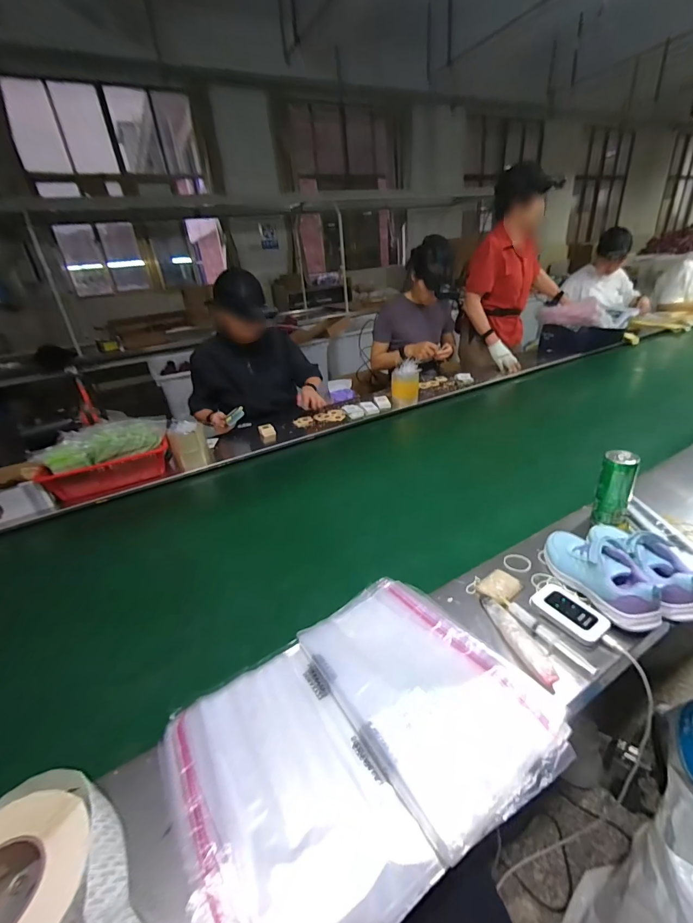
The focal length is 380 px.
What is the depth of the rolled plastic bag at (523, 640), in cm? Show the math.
Edges: (480, 601), (558, 681)
True size ~ 16.7 cm
Apparent size = sqrt((558 - 480)**2 + (681 - 601)**2) = 112 px
Depth = focal length * true size / apparent size = 380 * 16.7 / 112 = 56.7 cm
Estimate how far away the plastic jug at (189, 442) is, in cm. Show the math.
Edges: (182, 420), (195, 470)
True size ~ 17.3 cm
Apparent size = sqrt((195 - 182)**2 + (470 - 420)**2) = 52 px
Depth = focal length * true size / apparent size = 380 * 17.3 / 52 = 126.4 cm
